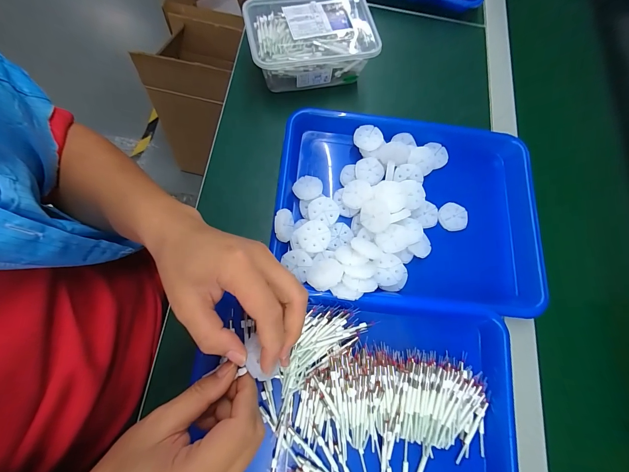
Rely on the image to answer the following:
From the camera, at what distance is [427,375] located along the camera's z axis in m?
0.297

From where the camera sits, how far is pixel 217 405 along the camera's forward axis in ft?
0.807

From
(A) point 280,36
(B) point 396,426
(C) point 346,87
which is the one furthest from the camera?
(C) point 346,87

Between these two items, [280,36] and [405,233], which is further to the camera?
[280,36]

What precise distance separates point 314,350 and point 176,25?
972 millimetres

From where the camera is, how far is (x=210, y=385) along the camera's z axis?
0.756 feet

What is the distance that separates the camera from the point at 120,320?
13.81 inches

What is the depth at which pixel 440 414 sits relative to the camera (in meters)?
0.288

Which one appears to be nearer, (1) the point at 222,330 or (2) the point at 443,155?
(1) the point at 222,330

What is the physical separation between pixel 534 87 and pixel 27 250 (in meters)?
1.424

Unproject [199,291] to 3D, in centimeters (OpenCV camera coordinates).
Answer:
(-9.4, 4.5, 23.3)

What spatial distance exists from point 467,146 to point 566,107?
102.2 cm

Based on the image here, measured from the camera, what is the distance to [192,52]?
35.51 inches

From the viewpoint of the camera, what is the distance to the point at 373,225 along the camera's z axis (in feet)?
1.109

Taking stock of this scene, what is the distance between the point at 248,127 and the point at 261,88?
0.067 meters

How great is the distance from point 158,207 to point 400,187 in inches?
10.42

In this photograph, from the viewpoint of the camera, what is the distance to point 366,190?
346mm

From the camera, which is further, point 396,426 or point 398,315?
point 398,315

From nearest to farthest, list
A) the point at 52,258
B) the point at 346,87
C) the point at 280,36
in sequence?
the point at 52,258, the point at 280,36, the point at 346,87

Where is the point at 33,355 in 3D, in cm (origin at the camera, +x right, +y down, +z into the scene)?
(-24.9, 10.6, 25.2)

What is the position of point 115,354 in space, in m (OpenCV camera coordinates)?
(-0.236, 0.140, 0.337)

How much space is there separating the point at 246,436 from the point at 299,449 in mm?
131

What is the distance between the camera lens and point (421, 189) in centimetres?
36.3
